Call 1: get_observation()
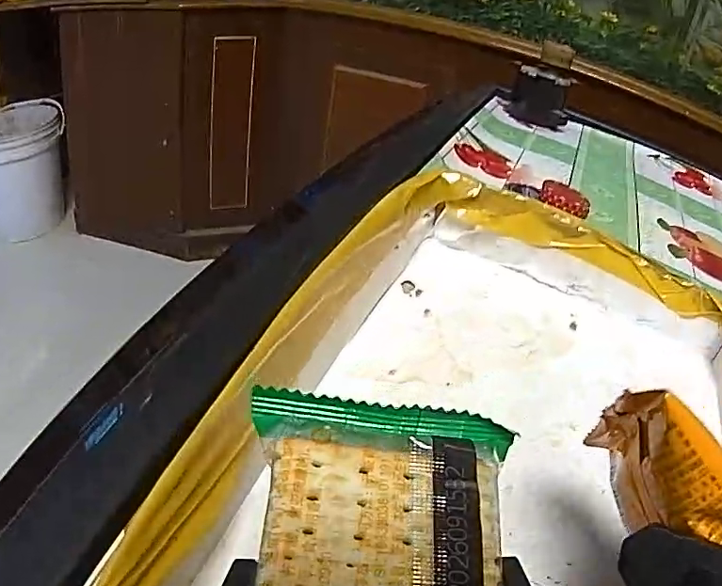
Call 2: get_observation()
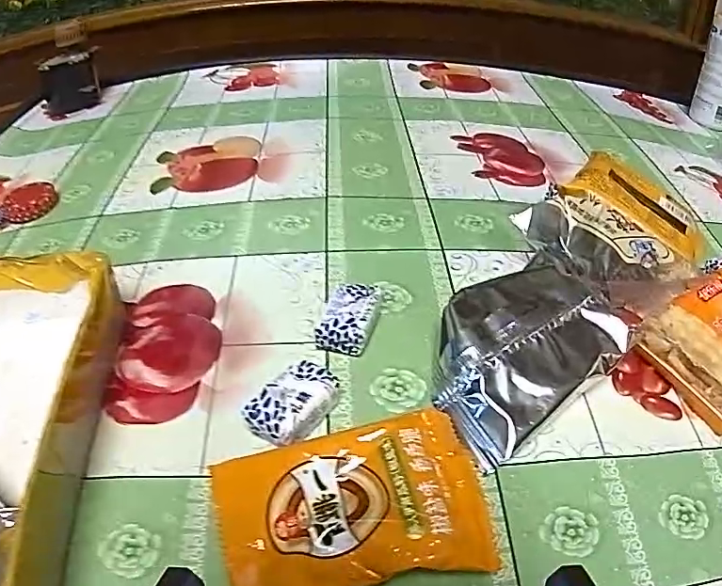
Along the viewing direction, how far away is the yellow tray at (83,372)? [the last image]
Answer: 19cm
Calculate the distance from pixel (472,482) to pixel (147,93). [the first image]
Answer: 146cm
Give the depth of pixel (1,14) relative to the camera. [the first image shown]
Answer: 141cm
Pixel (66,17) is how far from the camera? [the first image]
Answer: 128cm
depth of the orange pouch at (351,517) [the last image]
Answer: 17cm
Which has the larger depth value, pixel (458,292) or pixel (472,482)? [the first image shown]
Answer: pixel (458,292)
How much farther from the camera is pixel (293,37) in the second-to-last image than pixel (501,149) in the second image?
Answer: 89cm
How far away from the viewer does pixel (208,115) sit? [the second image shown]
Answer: 47cm
